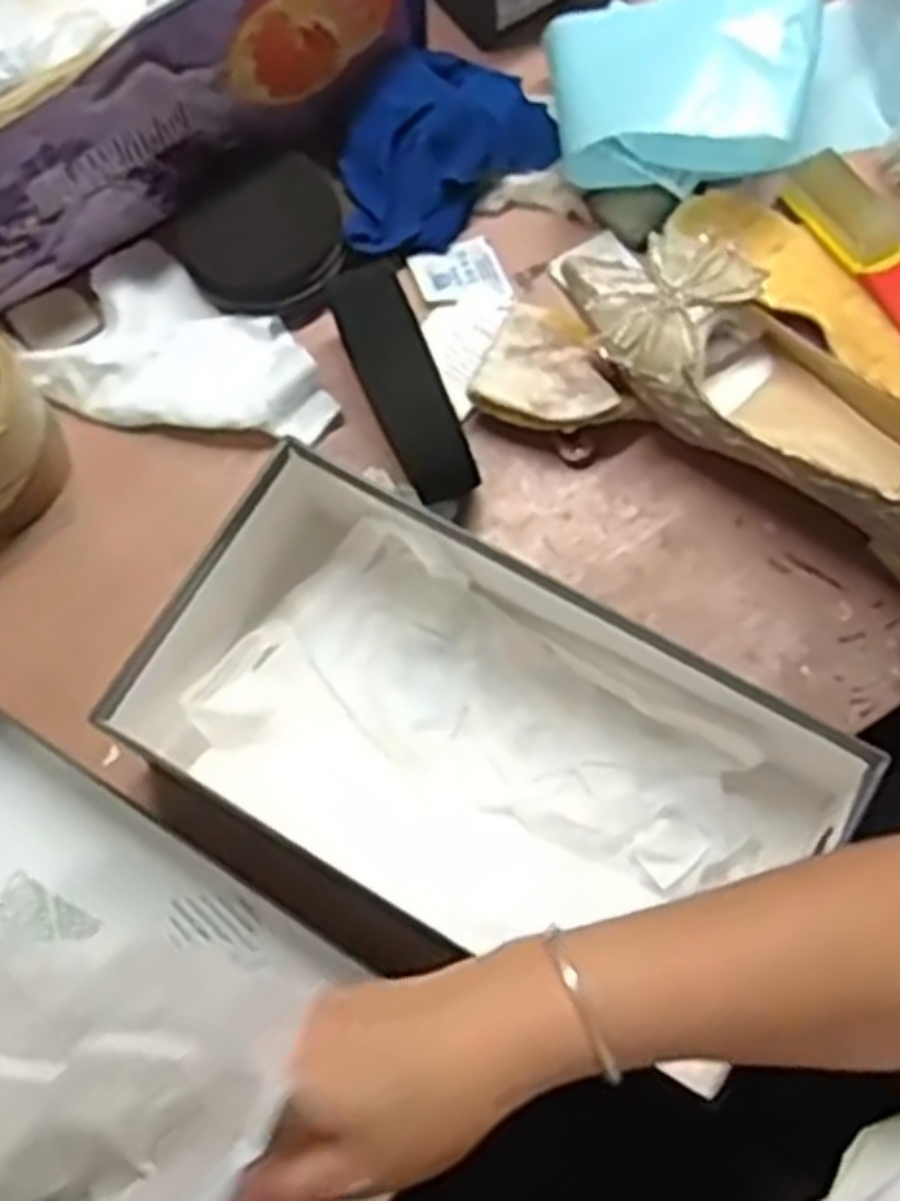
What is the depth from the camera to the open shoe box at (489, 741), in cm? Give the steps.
Edges: (233, 511), (850, 837)
Actual size across the line of sight ≈ 31.4 cm
Size in pixels = √((850 - 233)² + (837 - 511)²) = 698 px
Focal length ≈ 1180 px
Distance from the camera = focal length × actual size / size in pixels = 1180 × 31.4 / 698 = 53.1 cm
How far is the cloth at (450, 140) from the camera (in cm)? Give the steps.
Edges: (338, 157), (560, 157)
Actual size across the line of sight ≈ 12.4 cm
Size in pixels = 560 - 338 = 222 px
Distance from the camera = focal length × actual size / size in pixels = 1180 × 12.4 / 222 = 65.9 cm
